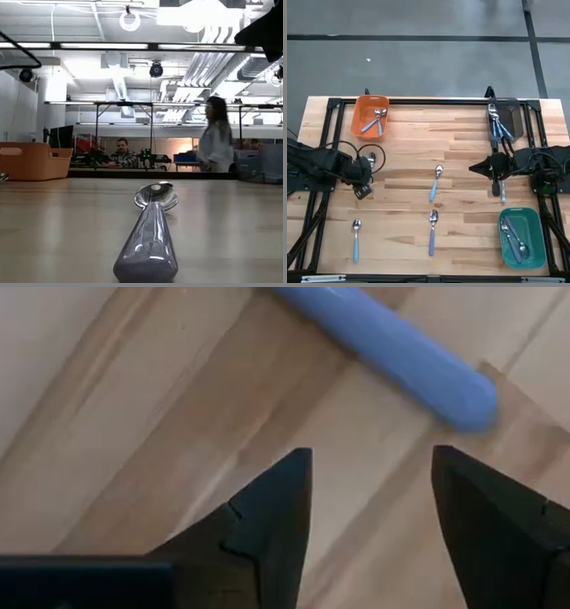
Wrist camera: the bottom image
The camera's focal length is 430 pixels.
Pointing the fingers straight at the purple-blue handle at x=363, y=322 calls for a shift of 0.1 in to the left and 1.2 in up.
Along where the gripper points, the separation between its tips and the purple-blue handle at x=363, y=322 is 1.1 in.
